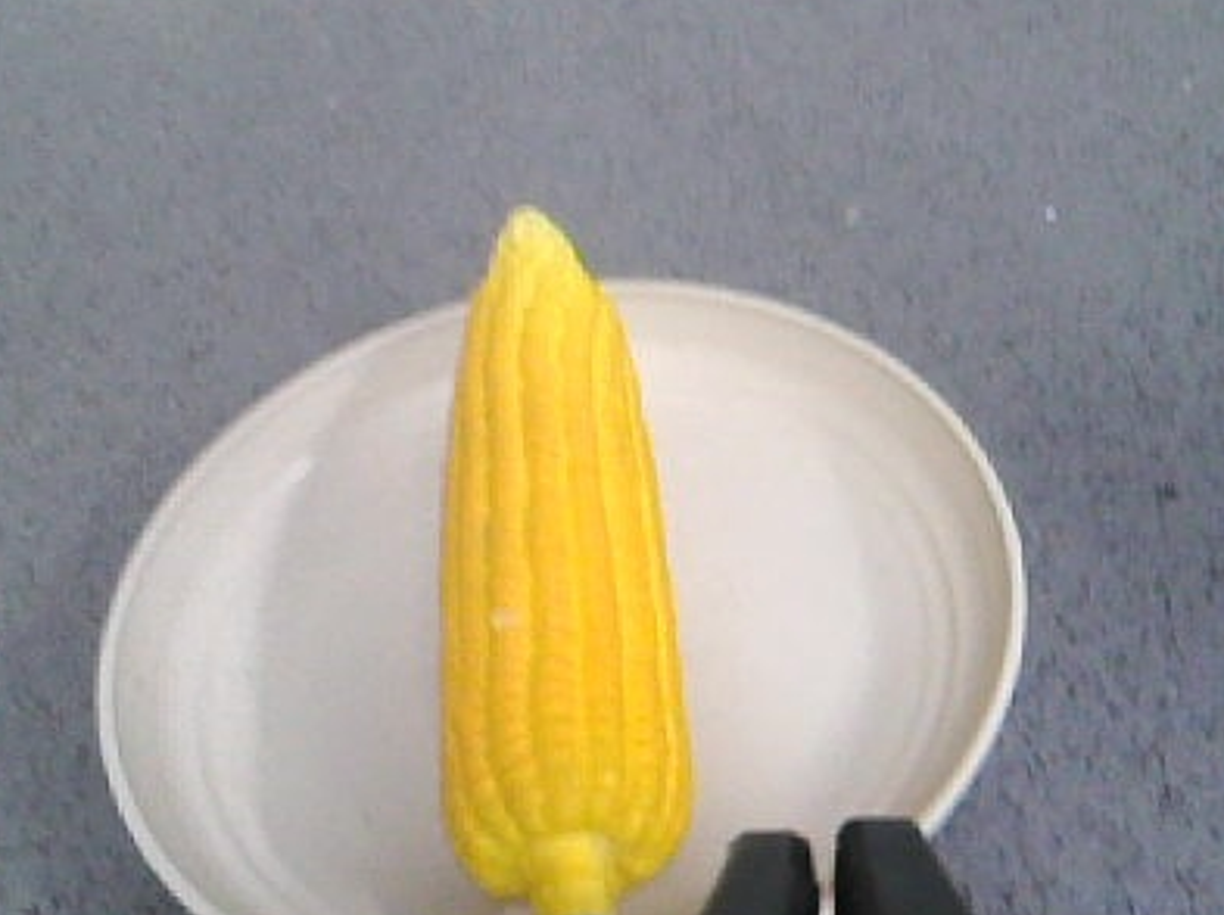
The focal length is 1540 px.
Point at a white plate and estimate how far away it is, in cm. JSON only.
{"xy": [842, 543], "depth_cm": 36.4}
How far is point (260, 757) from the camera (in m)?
0.33
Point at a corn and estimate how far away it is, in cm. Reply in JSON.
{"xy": [565, 708], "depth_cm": 29.0}
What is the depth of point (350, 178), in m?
0.47
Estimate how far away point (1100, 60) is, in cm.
49.8
